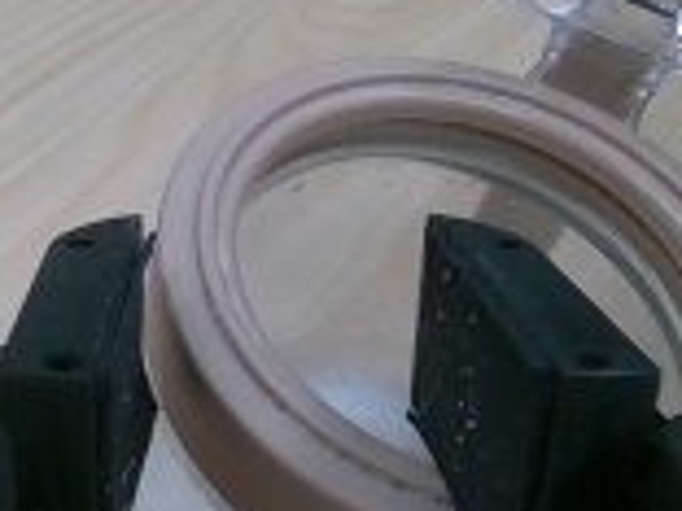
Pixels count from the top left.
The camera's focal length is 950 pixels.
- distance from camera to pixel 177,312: 4 inches
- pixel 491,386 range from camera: 3 inches
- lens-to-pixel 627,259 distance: 5 inches
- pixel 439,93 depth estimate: 5 inches
